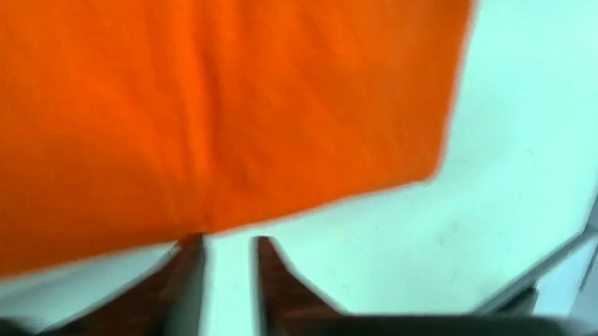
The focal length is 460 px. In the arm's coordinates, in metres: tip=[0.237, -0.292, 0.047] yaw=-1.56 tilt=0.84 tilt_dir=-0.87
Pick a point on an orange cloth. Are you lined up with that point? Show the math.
Orange cloth: at (142, 77)
Going straight down, the gripper lands at: (198, 226)
Offset right in the image ≈ -0.016 m
Offset up in the image ≈ 0.053 m
Image right, in the arm's axes = (cos(yaw), sin(yaw)) = (cos(-1.56), sin(-1.56)) = (0.011, -1.000)
Image up, in the arm's axes = (-sin(yaw), cos(yaw)) = (1.000, 0.011)
Move = offset right * image right + offset up * image up = -0.016 * (0.011, -1.000) + 0.053 * (1.000, 0.011) = (0.053, 0.017) m
Goal = tip + move = (0.237, -0.292) + (0.053, 0.017) = (0.290, -0.275) m
Length of the move = sqrt(0.053^2 + 0.017^2) = 0.056 m
Lined up (within 0.02 m)? 0.056 >= 0.02, so no
